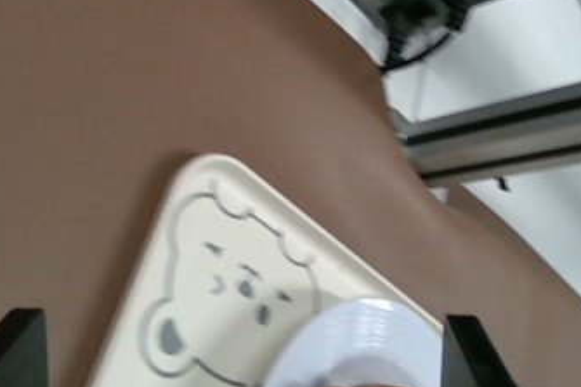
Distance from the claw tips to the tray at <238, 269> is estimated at 20 cm.
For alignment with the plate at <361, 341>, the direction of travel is right.
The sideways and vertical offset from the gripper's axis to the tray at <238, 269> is 2 cm to the left and 5 cm down.
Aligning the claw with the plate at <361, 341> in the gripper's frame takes 5 cm to the right and 10 cm down.
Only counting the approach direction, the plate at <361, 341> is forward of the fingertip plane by 21 cm.
